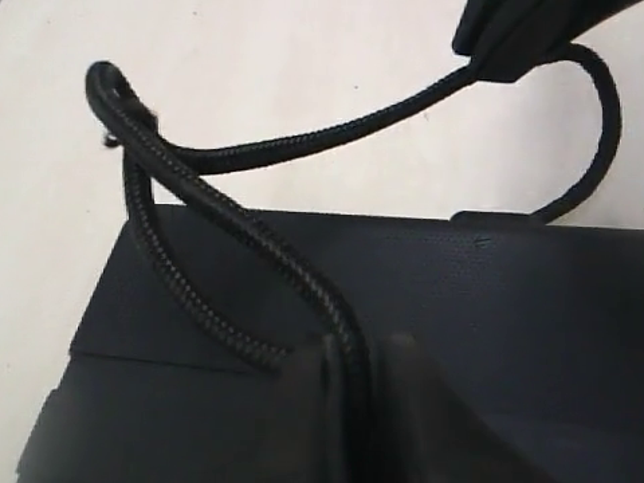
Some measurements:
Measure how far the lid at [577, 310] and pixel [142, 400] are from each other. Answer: 0.128 m
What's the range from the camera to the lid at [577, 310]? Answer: 0.180 m
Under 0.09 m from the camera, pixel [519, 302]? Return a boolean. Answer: false
